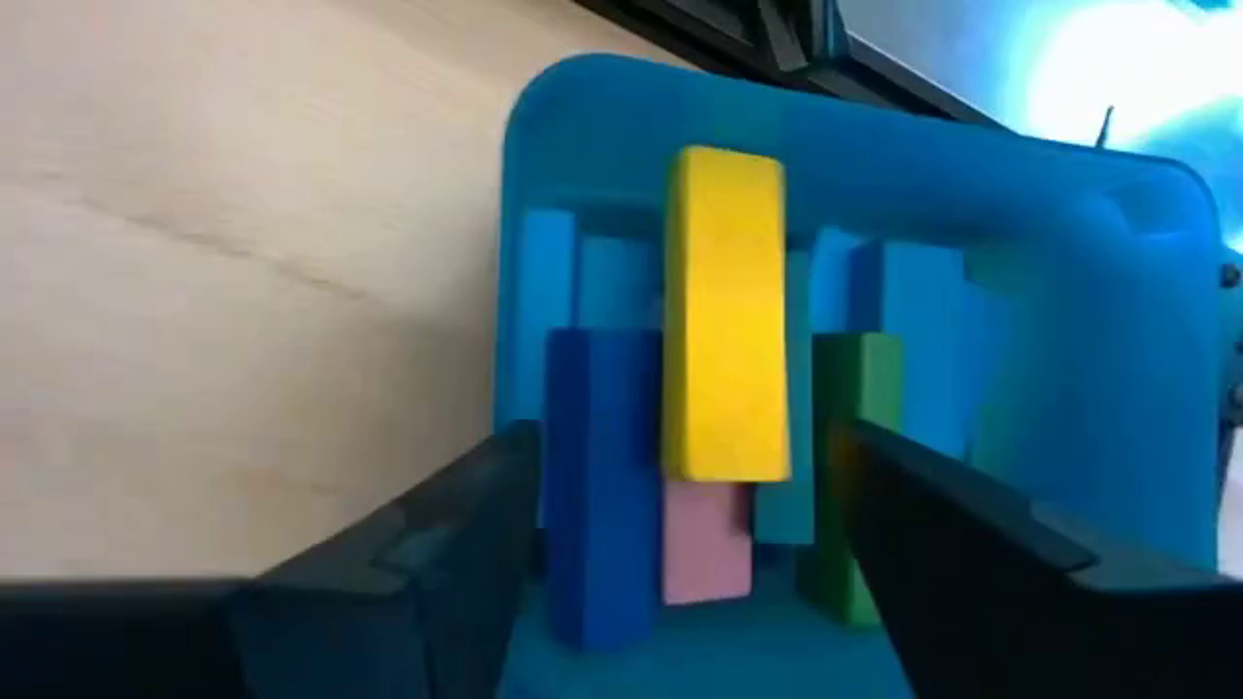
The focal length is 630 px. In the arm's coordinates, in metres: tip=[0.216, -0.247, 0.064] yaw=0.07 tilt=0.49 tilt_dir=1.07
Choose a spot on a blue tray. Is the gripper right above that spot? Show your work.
Blue tray: pixel (581, 134)
Going straight down, the gripper lands at: (639, 443)
Gap right in the picture ≈ -0.014 m
Gap up in the picture ≈ 0.061 m
Picture right, in the arm's axes = (cos(yaw), sin(yaw)) = (cos(0.07), sin(0.07)) = (0.998, 0.070)
Picture up, in the arm's axes = (-sin(yaw), cos(yaw)) = (-0.070, 0.998)
Move = gap right × picture right + gap up × picture up = -0.014 × (0.998, 0.070) + 0.061 × (-0.070, 0.998) = (-0.018, 0.060) m
New position = tip + move = (0.216, -0.247) + (-0.018, 0.060) = (0.198, -0.187) m
Distance to move = √((-0.018)² + 0.060²) = 0.063 m
Lined up (within 0.02 m)? 0.063 ≥ 0.02, so no
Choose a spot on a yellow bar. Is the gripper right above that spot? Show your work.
Yellow bar: pixel (725, 309)
Going straight down, the gripper lands at: (639, 443)
Gap right in the picture ≈ 0.018 m
Gap up in the picture ≈ 0.029 m
Picture right, in the arm's axes = (cos(yaw), sin(yaw)) = (cos(0.07), sin(0.07)) = (0.998, 0.070)
Picture up, in the arm's axes = (-sin(yaw), cos(yaw)) = (-0.070, 0.998)
Move = gap right × picture right + gap up × picture up = 0.018 × (0.998, 0.070) + 0.029 × (-0.070, 0.998) = (0.016, 0.030) m
New position = tip + move = (0.216, -0.247) + (0.016, 0.030) = (0.232, -0.217) m
Distance to move = √(0.016² + 0.030²) = 0.034 m
Lined up (within 0.02 m)? 0.034 ≥ 0.02, so no
